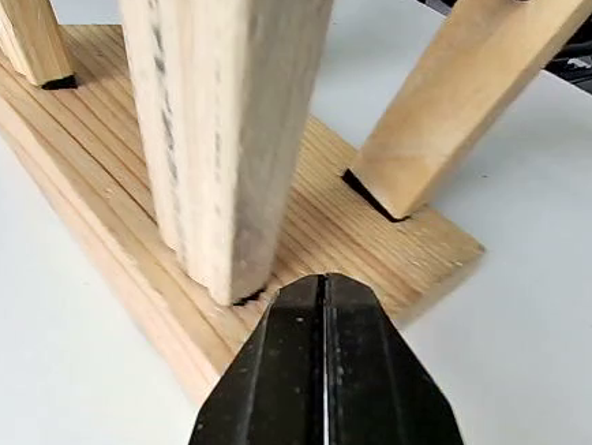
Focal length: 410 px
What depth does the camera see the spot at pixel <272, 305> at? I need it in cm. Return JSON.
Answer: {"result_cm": 8.1}
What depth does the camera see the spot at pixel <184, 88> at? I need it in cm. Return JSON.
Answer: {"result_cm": 9.2}
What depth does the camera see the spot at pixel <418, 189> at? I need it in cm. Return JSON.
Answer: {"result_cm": 17.6}
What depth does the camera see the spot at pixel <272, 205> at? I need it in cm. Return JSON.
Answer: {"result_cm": 11.2}
